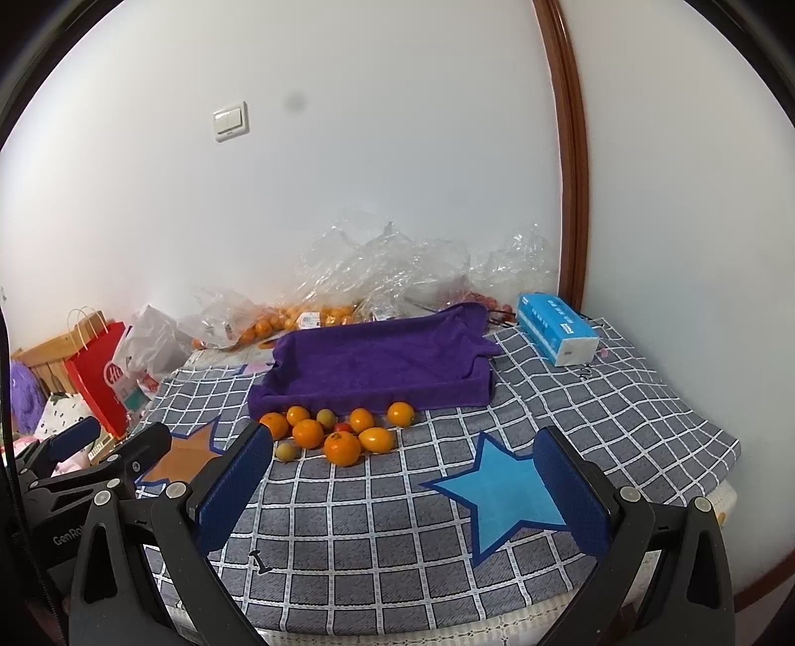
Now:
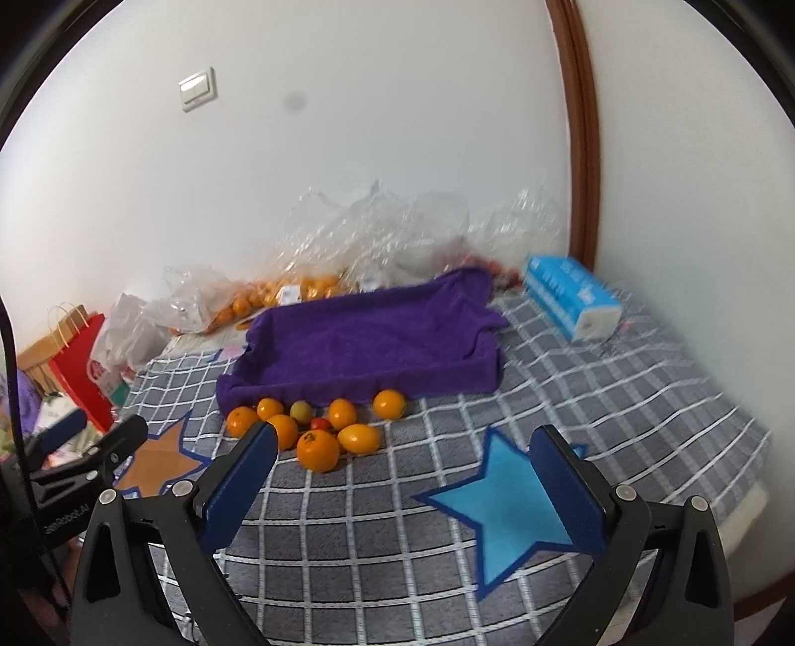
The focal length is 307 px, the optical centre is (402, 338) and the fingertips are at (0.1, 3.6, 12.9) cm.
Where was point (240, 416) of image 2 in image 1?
[271, 420]
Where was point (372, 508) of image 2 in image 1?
[388, 492]
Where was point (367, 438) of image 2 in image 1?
[383, 439]
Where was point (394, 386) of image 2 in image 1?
[405, 399]
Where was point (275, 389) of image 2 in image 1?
[303, 399]
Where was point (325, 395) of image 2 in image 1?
[346, 405]
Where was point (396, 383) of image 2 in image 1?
[406, 397]
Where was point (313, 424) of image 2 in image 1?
[337, 427]
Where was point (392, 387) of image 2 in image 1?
[403, 400]
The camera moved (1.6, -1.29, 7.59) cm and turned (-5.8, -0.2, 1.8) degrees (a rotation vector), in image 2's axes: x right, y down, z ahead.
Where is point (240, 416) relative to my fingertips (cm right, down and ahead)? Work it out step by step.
In image 1: (271, 420)
Lens distortion: too large to triangulate
Estimated depth ~ 31.0 cm
Right of the camera ~ -18.7 cm
Down from the camera ~ 8.9 cm
Offset = (right, down, depth) - fingertips = (-18.7, 8.9, 31.0) - (0.1, 3.6, 12.9) = (-18.8, 5.3, 18.1) cm
Would closing now pinch that exact spot? no
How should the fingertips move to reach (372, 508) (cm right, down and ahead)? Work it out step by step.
In image 1: (388, 492)
Lens distortion: noticeable, but triangulation still works here
Without the rotation = (388, 492) rotated by (5.8, 0.2, -1.8) degrees = (394, 455)
Shift in y = 455 - 508 = -53 px
Pixels from centre = 455 - 338 = 117 px
Depth = (focal length * move down - pixels from centre * move ahead) / shift = (307 * (-1.29) - 117 * 7.59) / (-53) = (-396.03 - 888.03) / (-53) = -1284.06 / (-53) = 24.2 cm
Right of the camera ~ -2.6 cm
Down from the camera ~ 15.1 cm
Offset = (right, down, depth) - fingertips = (-2.6, 15.1, 24.2) - (0.1, 3.6, 12.9) = (-2.7, 11.5, 11.3) cm
Would closing now pinch that exact spot? no
